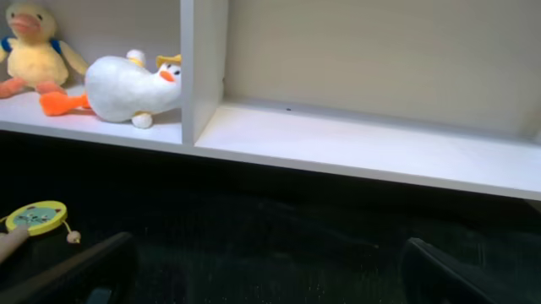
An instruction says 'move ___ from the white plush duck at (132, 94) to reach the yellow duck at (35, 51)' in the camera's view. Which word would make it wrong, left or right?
Right.

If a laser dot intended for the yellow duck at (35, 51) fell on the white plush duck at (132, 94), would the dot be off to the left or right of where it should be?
Right.

